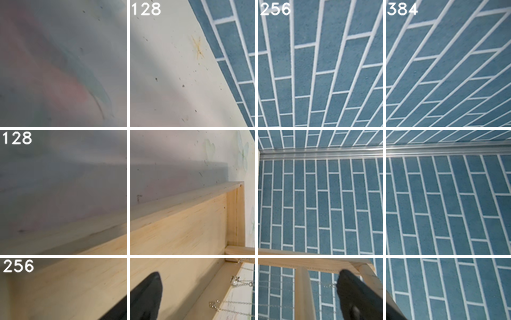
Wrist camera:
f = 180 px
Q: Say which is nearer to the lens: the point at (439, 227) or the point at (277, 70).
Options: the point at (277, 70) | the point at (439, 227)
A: the point at (277, 70)
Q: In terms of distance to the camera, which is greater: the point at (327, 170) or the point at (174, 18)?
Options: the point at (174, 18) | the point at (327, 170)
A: the point at (327, 170)
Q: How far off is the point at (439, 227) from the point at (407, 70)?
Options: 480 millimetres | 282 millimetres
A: 480 millimetres
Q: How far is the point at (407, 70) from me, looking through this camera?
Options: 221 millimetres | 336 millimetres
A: 336 millimetres
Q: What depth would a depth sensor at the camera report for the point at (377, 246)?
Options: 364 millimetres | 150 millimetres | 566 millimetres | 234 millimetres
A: 566 millimetres
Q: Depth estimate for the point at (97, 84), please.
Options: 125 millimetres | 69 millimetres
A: 125 millimetres
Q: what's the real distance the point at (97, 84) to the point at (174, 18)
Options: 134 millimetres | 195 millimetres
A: 134 millimetres
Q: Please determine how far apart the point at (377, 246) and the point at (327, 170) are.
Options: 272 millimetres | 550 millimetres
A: 272 millimetres
